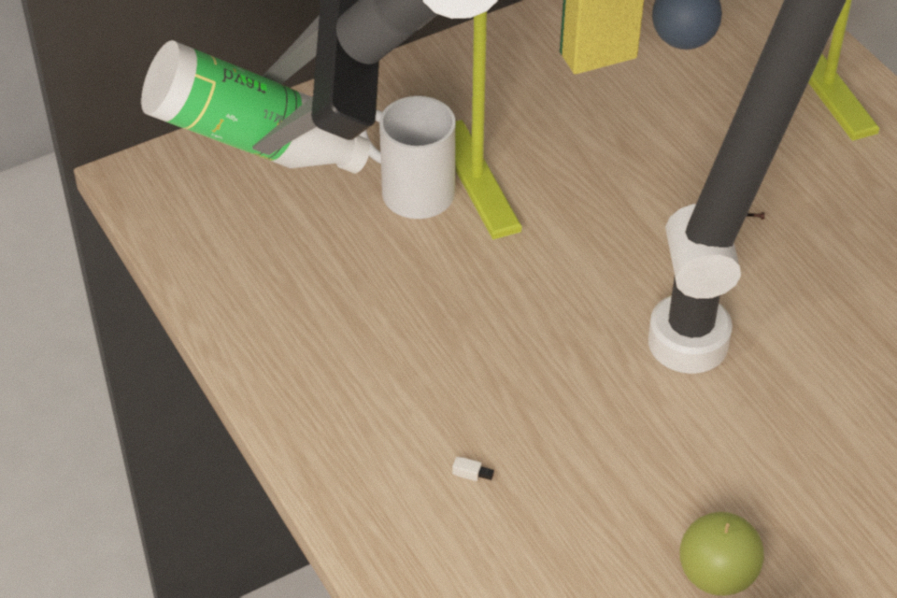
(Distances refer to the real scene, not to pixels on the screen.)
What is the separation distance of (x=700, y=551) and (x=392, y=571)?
254 millimetres

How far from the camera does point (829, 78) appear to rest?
1.880 m

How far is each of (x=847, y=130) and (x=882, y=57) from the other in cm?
147.9

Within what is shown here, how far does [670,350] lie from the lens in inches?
64.08

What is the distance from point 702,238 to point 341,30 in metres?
0.399

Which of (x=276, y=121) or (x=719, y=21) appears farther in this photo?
(x=719, y=21)

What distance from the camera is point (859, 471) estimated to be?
157.5cm

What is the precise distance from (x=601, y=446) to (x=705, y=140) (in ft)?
1.331

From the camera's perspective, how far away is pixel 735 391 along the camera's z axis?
1632 mm

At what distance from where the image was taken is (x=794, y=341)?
1671mm

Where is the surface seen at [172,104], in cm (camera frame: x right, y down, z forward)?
(-20.6, -14.5, 135.9)

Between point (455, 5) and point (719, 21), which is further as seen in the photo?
point (719, 21)

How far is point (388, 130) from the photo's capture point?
1755 millimetres

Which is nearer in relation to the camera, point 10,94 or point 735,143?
point 735,143

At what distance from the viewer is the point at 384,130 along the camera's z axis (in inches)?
67.63

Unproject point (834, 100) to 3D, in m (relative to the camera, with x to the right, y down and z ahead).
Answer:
(0.396, -0.204, 1.869)

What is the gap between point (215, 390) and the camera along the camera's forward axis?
1632mm

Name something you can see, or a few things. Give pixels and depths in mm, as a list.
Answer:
- bottle [238,108]: 1379 mm
